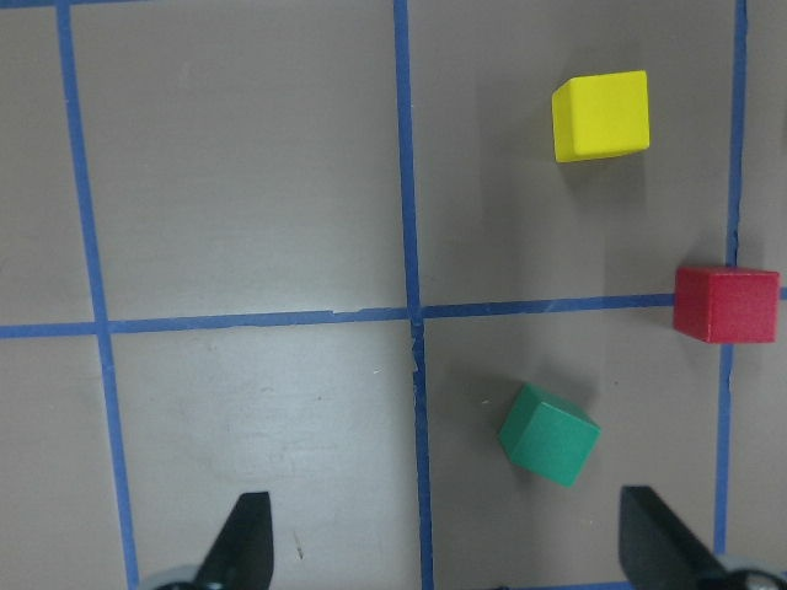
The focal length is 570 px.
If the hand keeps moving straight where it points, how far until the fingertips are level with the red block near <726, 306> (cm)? About 23.3 cm, forward only.
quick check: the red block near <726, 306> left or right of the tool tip From what I can see, right.
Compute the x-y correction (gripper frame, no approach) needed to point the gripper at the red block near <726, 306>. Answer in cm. The gripper should go 21.0 cm to the right and 2.5 cm up.
